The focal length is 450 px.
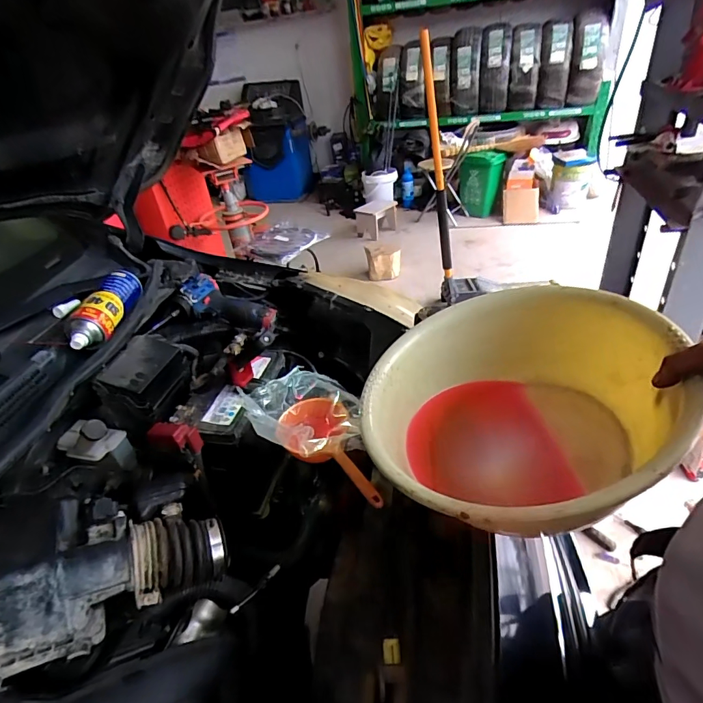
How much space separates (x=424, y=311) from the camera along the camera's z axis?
80.4cm

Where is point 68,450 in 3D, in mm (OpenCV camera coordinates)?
(-486, 171, 766)

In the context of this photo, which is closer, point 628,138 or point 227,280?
point 227,280

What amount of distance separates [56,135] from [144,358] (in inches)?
14.49

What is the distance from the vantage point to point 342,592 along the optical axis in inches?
23.48

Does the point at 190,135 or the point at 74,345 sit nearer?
the point at 74,345

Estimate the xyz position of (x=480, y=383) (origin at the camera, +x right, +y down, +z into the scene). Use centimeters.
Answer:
(19.8, 4.9, 68.5)

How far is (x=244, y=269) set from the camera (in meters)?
1.043

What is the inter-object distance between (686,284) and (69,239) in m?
1.667

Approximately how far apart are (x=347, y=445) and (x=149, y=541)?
263mm

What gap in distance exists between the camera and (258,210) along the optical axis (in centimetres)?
239.1

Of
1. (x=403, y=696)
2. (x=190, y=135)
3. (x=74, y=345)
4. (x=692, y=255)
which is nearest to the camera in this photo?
(x=403, y=696)

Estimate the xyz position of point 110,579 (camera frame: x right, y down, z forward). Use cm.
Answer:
(-26.0, 24.6, 48.1)

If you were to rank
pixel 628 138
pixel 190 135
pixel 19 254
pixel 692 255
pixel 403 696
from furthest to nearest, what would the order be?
pixel 190 135
pixel 628 138
pixel 692 255
pixel 19 254
pixel 403 696

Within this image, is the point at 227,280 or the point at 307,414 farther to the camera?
the point at 227,280

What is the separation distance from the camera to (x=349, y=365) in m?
0.966

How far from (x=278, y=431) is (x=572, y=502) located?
385 mm

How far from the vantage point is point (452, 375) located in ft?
2.240

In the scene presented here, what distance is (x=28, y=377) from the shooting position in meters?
0.648

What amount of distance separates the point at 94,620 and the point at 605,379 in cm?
67.1

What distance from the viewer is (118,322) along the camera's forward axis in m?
0.740

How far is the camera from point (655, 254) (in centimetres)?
176.7

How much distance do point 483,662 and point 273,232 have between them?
2075 millimetres
